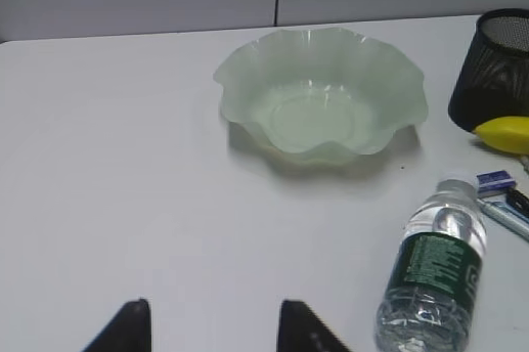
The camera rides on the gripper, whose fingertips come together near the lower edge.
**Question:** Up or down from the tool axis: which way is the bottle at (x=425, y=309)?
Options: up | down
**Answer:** down

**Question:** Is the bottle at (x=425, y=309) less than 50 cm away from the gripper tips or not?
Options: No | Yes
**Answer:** Yes

